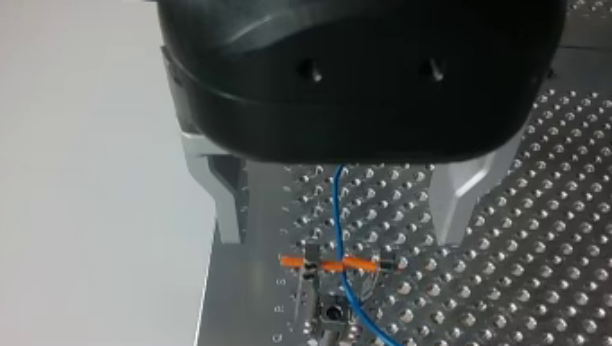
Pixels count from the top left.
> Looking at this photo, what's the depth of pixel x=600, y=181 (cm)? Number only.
43.6
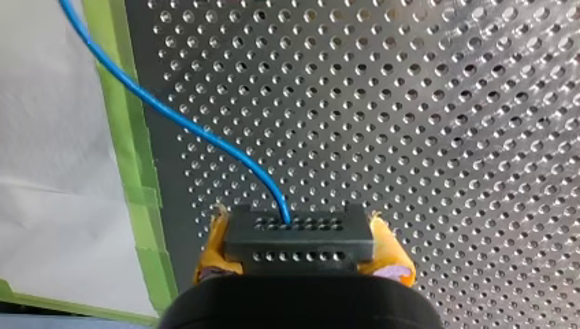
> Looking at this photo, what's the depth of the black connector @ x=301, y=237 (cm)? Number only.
11.4
